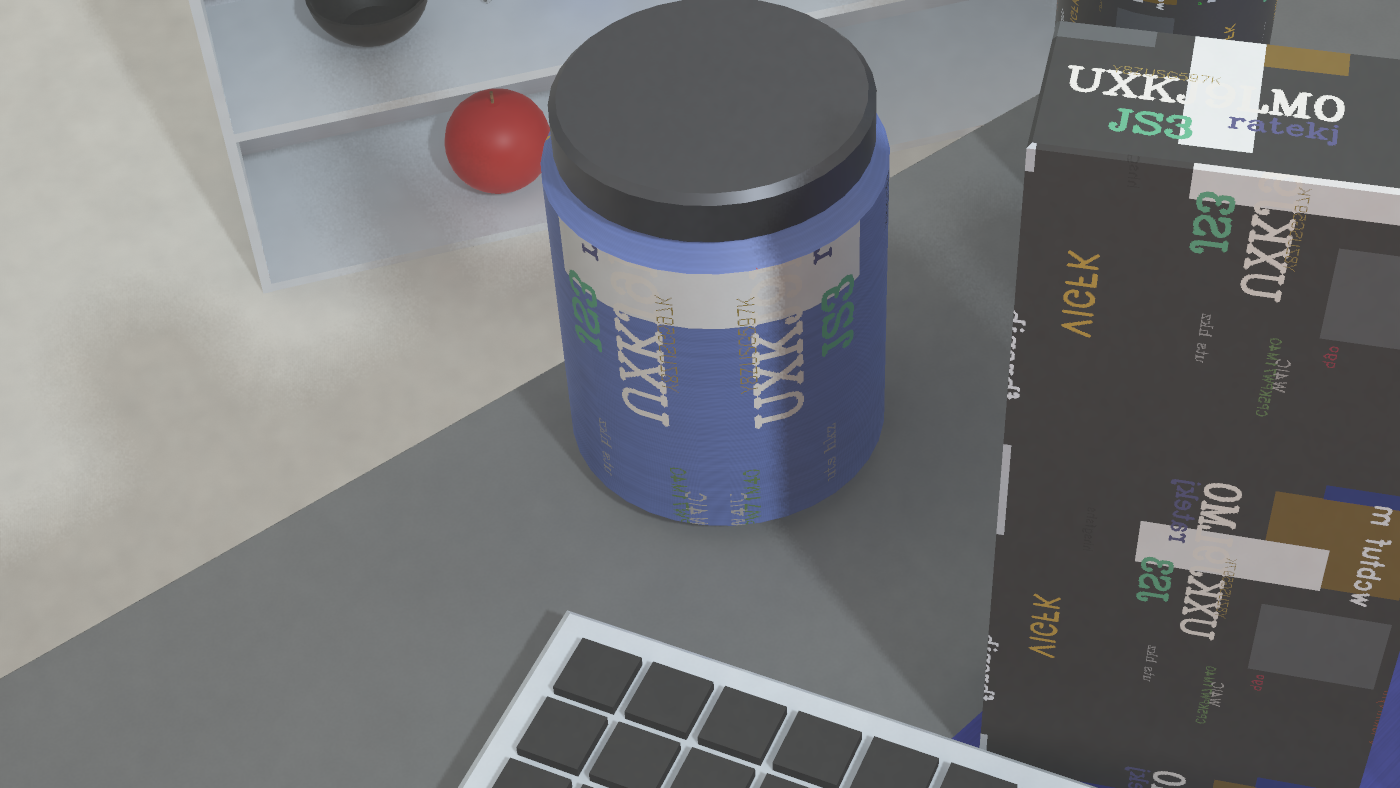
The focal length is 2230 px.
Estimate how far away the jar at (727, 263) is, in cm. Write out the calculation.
Physical size ≈ 8.2 cm
Opposite edges: (552, 263), (886, 263)
Size in pixels = 886 − 552 = 334 px
Depth = focal length × physical size / size in pixels = 2230 × 8.2 / 334 = 54.7 cm
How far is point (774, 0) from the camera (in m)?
1.68
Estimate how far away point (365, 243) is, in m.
1.73
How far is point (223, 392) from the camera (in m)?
1.63
